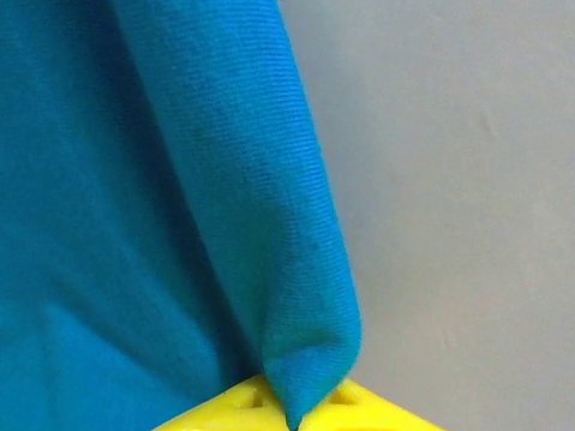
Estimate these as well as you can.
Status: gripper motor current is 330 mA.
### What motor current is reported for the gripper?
330 mA.

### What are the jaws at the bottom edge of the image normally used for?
Gripping and holding objects.

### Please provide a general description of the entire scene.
A piece of blue-teal fabric fills the left side of the view and hangs in soft folds. Its edge is pinched between two yellow gripper fingers at the bottom of the image. A plain grey surface occupies the right side.

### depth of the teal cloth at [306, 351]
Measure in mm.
86 millimeters

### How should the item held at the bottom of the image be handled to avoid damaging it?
Grip it gently and avoid pulling sharply.

